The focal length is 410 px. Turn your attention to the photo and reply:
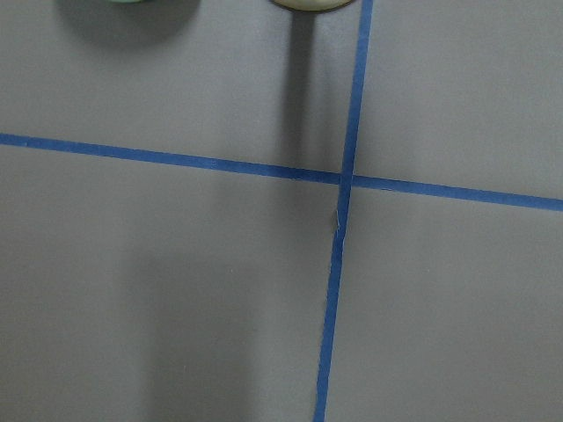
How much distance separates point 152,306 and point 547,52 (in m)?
0.416

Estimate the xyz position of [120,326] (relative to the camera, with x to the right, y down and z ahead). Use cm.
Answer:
(-14.1, 10.1, 35.2)

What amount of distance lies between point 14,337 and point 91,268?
89mm

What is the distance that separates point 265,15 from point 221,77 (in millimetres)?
70

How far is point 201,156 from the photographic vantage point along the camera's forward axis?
0.361m

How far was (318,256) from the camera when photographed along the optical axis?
1.160 ft

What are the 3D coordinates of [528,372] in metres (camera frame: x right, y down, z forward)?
(0.209, 0.139, 0.345)

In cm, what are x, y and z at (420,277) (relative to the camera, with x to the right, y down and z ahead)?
(11.9, 5.9, 35.1)

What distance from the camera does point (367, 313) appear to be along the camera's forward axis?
35.0cm

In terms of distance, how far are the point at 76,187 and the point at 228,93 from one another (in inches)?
6.24

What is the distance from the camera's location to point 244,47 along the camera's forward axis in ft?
1.202

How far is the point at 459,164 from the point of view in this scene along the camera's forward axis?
357mm

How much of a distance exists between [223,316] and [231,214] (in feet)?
0.291

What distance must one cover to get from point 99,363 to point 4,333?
0.088m

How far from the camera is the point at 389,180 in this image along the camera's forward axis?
357 mm

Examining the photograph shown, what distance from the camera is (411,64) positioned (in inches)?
14.29

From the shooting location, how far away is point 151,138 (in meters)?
0.362

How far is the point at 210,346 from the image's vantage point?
35.0 centimetres
